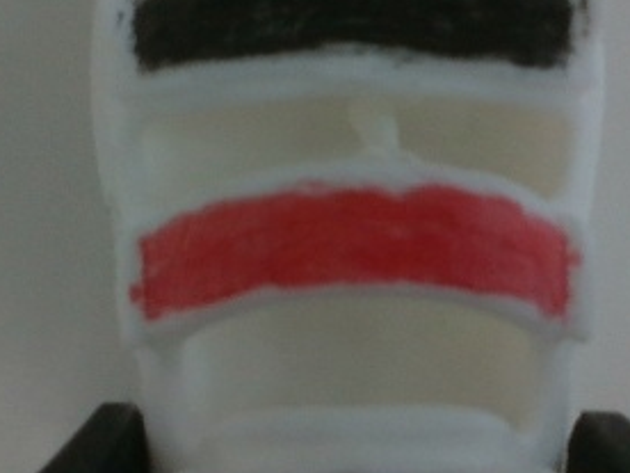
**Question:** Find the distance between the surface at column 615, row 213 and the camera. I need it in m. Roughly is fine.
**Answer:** 0.13 m

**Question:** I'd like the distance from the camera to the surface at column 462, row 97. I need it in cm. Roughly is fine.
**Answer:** 9 cm

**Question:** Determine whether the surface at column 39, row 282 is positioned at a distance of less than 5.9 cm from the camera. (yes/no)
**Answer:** no

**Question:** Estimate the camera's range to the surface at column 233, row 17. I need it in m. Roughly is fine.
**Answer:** 0.09 m

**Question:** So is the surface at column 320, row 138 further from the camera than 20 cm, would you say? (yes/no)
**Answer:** no

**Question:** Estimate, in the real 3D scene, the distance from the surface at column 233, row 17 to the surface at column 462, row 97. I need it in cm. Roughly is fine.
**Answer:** 2 cm

